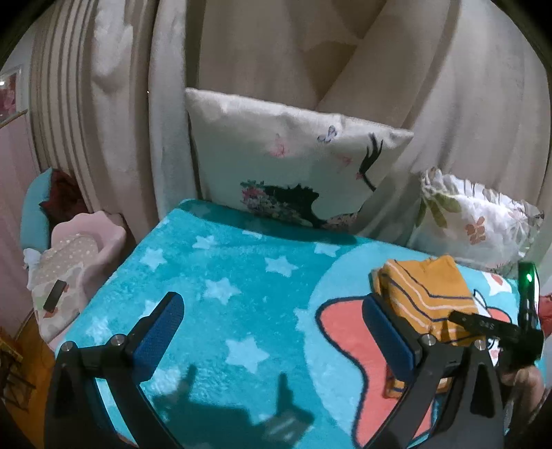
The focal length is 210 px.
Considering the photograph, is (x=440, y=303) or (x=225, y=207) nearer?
(x=440, y=303)

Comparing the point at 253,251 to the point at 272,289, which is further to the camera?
the point at 253,251

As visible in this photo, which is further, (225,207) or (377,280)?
(225,207)

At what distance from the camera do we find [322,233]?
44.8 cm

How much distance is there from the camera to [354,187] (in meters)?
0.340

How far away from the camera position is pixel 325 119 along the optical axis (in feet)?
0.898

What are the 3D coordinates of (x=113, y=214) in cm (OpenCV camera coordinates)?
(-69.1, -7.4, 72.7)

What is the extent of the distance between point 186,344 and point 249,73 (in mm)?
466

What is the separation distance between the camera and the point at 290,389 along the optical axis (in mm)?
212

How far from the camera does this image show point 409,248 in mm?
457

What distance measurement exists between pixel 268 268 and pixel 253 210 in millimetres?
141

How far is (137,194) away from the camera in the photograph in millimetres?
528

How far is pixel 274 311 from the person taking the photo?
30.4cm

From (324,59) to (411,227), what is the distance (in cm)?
41.1

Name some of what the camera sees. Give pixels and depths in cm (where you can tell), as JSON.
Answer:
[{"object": "teal star blanket", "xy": [220, 286], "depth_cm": 33.1}, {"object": "floral pillow", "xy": [472, 221]}]

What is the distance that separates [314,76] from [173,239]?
16.27 inches

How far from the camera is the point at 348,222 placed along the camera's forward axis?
44.7 cm

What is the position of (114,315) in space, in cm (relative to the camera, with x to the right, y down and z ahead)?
(-25.9, 13.5, 25.3)
